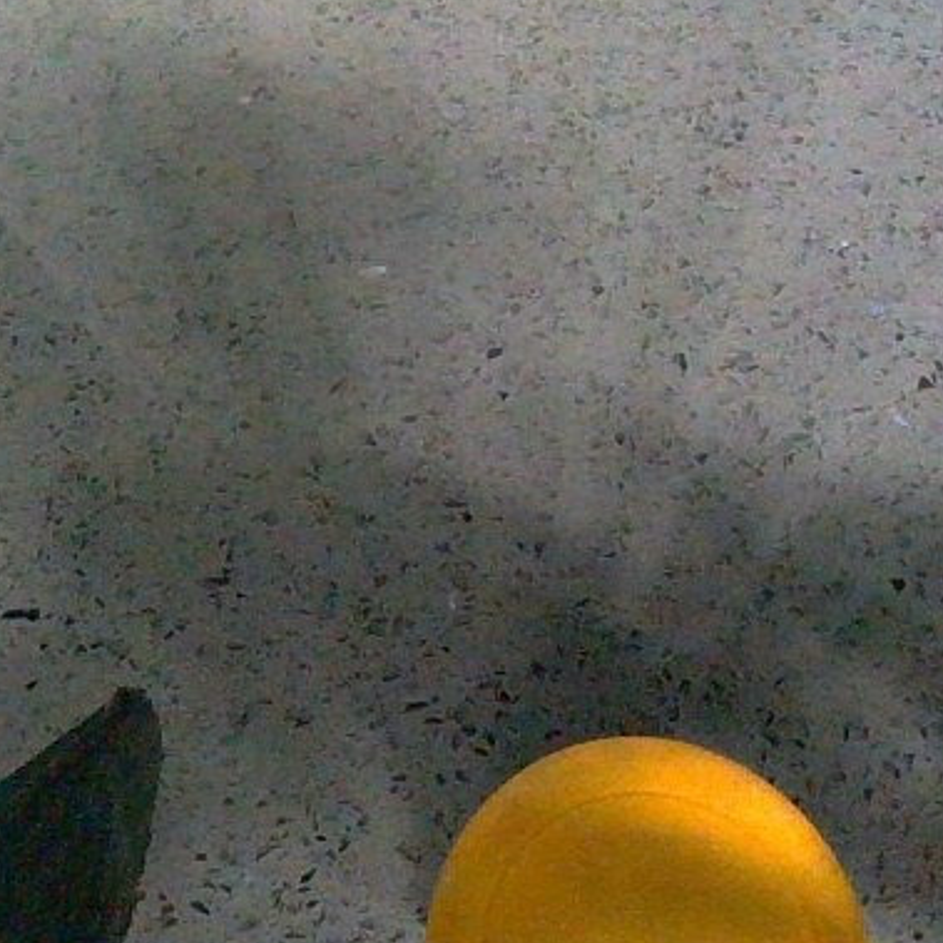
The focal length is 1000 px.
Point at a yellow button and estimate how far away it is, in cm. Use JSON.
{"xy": [645, 926], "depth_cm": 7.9}
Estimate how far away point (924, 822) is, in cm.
15.0
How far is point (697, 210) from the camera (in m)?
0.202
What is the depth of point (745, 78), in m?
0.216
